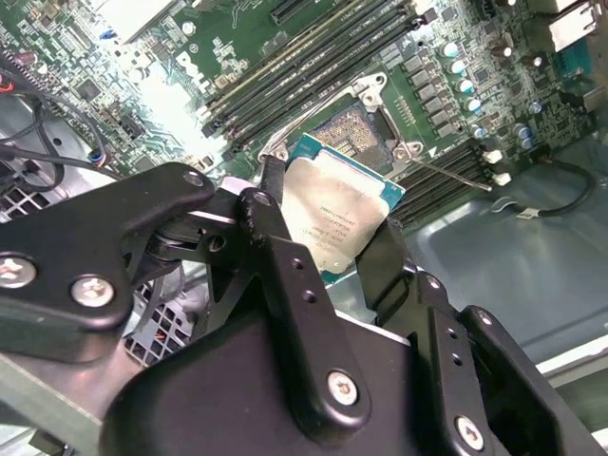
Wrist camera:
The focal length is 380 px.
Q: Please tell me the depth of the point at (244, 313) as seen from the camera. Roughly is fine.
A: 8cm.
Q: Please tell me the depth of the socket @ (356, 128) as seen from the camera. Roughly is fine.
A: 26cm.
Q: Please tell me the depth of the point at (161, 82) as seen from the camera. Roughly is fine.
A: 24cm.
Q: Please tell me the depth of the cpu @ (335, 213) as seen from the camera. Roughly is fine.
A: 14cm.
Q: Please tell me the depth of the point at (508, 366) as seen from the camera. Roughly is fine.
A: 10cm.
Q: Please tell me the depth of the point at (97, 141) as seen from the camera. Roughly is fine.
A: 25cm.
